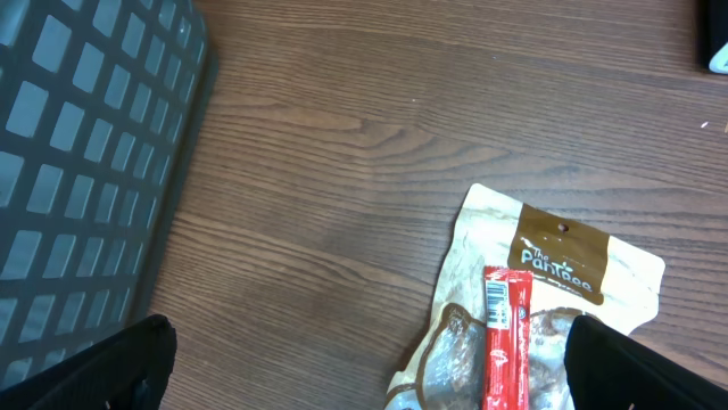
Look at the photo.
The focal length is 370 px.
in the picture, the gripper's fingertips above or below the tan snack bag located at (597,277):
below
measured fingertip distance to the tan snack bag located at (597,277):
24.6 cm
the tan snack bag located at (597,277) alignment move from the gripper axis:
right by 17.1 cm; down by 9.4 cm
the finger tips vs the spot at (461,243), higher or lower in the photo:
lower
